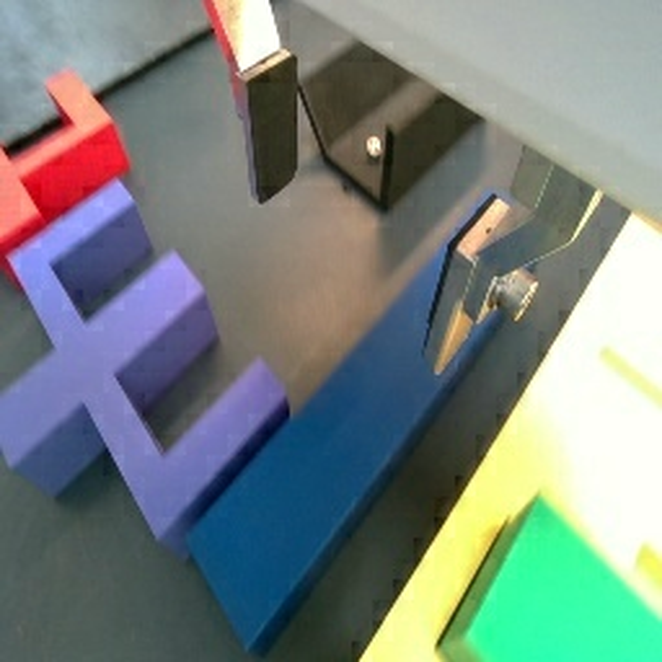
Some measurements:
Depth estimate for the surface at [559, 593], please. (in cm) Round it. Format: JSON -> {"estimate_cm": 10}
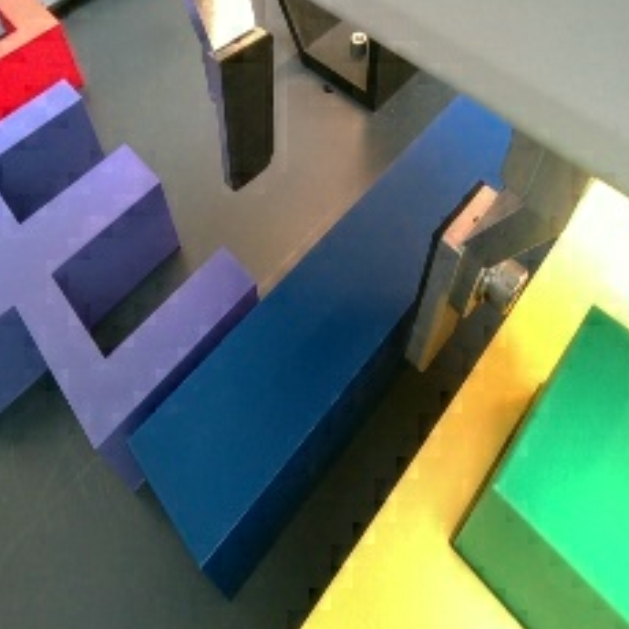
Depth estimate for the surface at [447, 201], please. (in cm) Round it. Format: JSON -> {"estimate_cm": 16}
